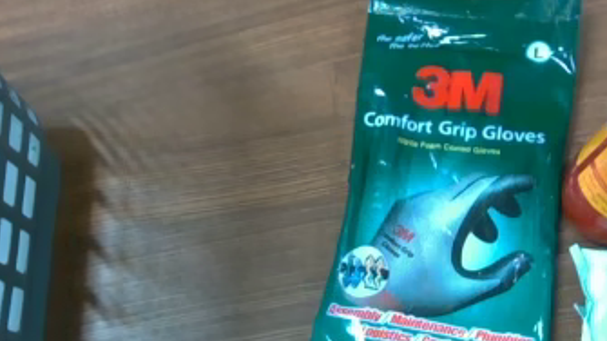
- point (595, 160) distance from lens: 30.1 centimetres
- estimated depth of point (428, 55): 40.2 centimetres
- viewer distance to point (450, 178): 36.5 centimetres
